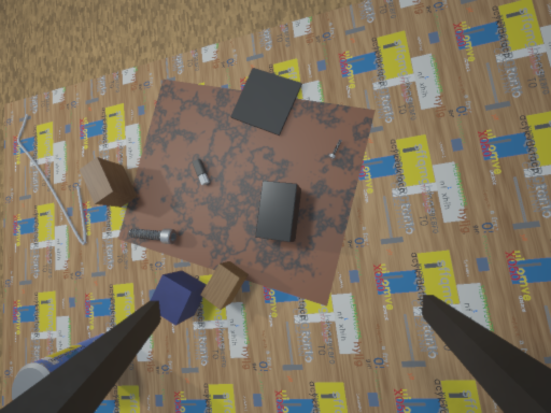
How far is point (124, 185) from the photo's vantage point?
0.464 m

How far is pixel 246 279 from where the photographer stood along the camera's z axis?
42.3cm

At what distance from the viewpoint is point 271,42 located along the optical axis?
1.491 ft

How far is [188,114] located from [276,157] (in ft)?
0.572

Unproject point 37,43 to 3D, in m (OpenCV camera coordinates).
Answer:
(-1.273, -0.870, 1.487)

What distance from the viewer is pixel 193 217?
0.453m

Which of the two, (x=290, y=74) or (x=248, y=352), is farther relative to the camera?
(x=290, y=74)

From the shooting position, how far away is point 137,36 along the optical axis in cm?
134.5

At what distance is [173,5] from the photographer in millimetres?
1315

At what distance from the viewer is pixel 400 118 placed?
15.65 inches

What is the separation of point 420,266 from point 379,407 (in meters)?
0.193

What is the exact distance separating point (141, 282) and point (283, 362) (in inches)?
10.29

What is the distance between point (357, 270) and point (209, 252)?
0.226m

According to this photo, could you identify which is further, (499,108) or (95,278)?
(95,278)

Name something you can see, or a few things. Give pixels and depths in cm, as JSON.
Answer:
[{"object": "block", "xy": [279, 211], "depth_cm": 37.3}, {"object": "bolt", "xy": [334, 153], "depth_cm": 40.7}, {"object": "plug", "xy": [200, 171], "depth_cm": 44.3}, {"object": "tile", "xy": [266, 100], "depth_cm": 43.9}, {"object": "cube", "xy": [179, 296], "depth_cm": 38.9}]

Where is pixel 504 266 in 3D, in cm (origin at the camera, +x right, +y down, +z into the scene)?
(28.9, 7.5, 35.1)

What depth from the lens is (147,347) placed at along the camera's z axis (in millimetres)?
447
